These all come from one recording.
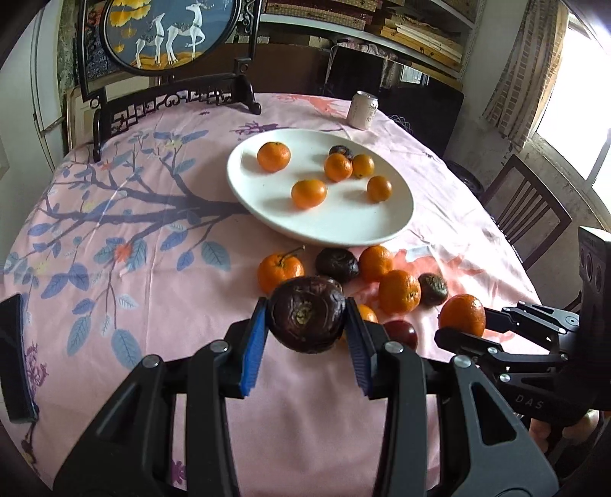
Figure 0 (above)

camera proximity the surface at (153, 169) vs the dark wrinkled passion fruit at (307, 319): the dark wrinkled passion fruit at (307, 319)
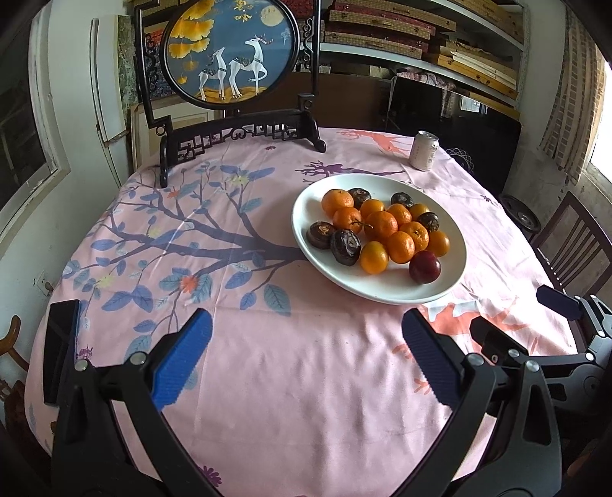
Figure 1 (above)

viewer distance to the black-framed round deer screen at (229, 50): 35 centimeters
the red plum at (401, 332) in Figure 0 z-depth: 17 centimeters
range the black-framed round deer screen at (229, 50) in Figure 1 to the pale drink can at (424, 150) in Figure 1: 50 centimeters
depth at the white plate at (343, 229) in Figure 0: 27 centimeters
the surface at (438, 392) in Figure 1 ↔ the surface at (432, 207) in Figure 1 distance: 35 centimeters
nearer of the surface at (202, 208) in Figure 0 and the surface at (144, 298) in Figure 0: the surface at (144, 298) in Figure 0
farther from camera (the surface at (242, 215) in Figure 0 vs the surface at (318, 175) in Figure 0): the surface at (318, 175) in Figure 0
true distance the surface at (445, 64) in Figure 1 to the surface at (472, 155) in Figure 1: 57 centimeters
